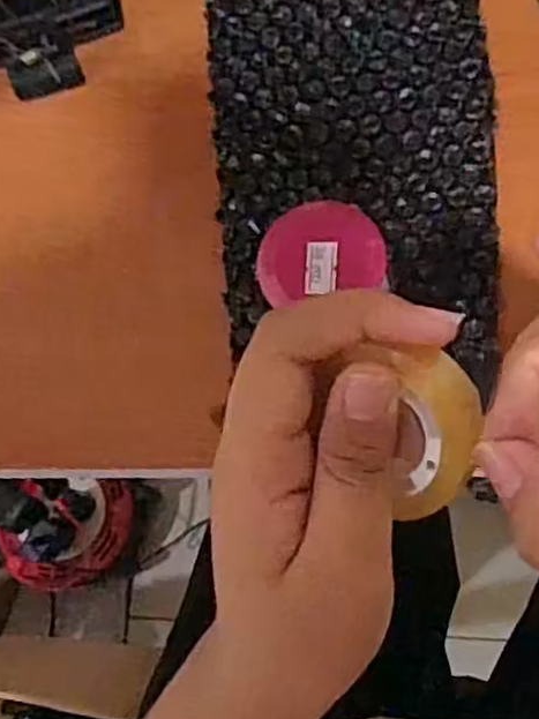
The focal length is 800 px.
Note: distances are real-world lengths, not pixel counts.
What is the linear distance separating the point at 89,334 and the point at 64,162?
0.271 ft

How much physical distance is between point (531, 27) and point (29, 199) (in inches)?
9.65

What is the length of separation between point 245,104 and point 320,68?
0.125 feet

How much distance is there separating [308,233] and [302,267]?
14 millimetres

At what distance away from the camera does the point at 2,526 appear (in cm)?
100.7

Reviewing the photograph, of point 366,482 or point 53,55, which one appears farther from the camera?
point 53,55

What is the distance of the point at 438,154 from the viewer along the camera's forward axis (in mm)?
368

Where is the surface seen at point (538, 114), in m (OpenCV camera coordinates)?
(0.121, -0.108, 0.363)

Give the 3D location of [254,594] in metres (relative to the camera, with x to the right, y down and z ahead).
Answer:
(-0.004, 0.063, 0.211)

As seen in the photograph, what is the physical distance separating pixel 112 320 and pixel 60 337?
2.6cm

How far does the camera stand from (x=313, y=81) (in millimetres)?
387

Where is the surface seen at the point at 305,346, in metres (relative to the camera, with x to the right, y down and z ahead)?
(0.009, -0.002, 0.197)

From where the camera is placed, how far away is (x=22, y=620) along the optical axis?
1.07 meters

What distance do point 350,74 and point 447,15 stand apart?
52 mm

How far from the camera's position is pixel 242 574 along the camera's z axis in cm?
21.3

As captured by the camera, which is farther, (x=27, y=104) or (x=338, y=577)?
(x=27, y=104)

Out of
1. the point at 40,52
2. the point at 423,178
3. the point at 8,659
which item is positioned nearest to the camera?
the point at 423,178

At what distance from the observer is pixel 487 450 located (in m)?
0.19

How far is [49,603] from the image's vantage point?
105.7 cm

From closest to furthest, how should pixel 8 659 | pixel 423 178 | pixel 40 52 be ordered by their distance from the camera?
pixel 423 178 → pixel 40 52 → pixel 8 659

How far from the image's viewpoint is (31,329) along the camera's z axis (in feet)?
1.32

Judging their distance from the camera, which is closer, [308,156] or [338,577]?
[338,577]

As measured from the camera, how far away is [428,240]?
0.36m
